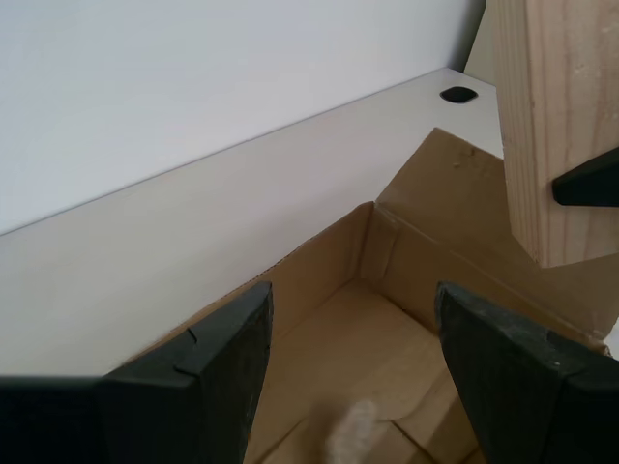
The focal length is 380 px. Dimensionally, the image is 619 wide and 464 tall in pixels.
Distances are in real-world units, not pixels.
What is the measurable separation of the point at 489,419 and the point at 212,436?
55 mm

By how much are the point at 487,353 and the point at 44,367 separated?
356 mm

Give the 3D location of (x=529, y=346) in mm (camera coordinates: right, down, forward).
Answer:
(38, 20, 67)

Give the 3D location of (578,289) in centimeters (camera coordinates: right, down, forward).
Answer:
(16.7, 3.6, 24.0)

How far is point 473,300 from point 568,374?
0.111ft

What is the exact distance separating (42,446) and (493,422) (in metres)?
0.076

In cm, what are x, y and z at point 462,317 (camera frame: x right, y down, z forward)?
(3.4, 2.0, 8.8)

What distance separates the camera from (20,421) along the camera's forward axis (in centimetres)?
3.7

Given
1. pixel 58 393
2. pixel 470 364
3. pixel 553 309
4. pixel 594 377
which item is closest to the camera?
pixel 58 393

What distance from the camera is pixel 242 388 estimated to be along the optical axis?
0.255 feet

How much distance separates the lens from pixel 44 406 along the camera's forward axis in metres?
0.036

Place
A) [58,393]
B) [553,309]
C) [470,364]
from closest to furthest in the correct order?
[58,393]
[470,364]
[553,309]

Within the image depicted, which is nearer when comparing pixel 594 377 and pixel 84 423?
pixel 84 423

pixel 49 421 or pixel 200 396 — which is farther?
pixel 200 396

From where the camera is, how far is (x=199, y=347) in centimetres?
6.8

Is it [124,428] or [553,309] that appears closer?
[124,428]

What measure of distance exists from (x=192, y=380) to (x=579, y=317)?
26.6 centimetres

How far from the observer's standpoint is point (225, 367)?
2.69 inches

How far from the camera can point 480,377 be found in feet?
0.268

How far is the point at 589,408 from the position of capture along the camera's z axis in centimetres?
5.3

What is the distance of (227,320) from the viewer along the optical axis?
7.9 cm

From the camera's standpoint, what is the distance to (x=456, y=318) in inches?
3.57
